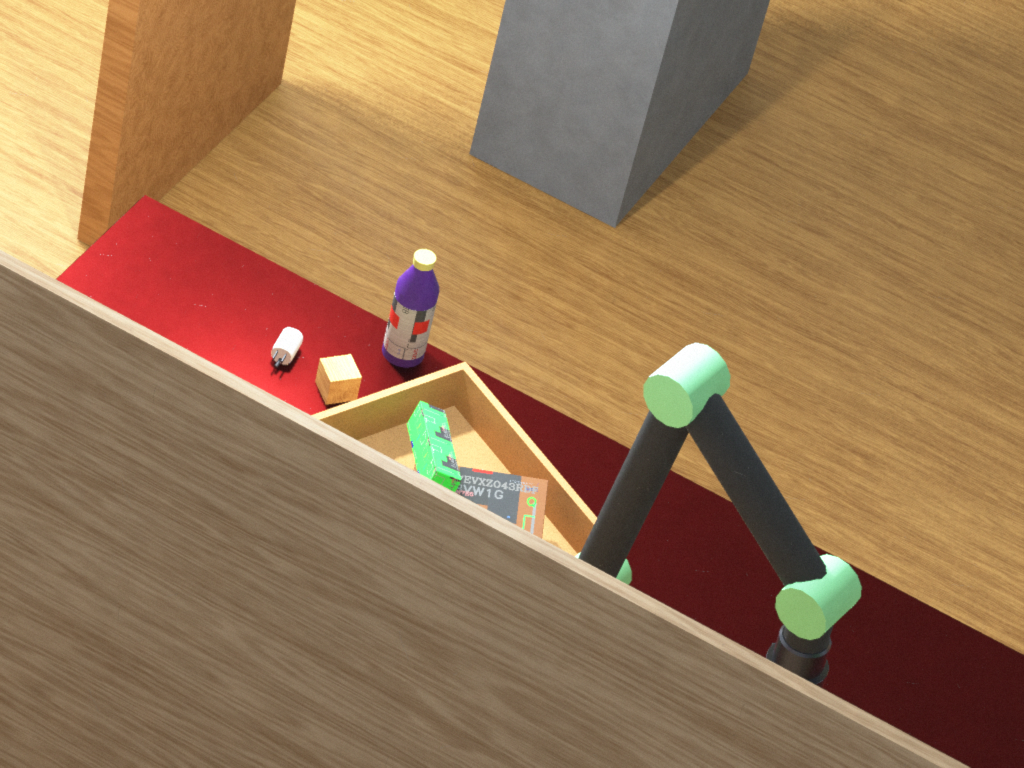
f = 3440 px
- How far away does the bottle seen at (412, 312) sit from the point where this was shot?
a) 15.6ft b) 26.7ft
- a
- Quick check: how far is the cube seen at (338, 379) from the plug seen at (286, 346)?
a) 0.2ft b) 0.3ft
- b
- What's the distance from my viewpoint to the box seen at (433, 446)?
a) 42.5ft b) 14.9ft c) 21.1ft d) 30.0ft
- b
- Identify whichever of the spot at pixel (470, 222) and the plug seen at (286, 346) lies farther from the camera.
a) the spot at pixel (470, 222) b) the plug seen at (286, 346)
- a
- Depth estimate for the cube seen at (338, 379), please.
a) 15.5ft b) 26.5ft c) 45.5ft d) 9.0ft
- a
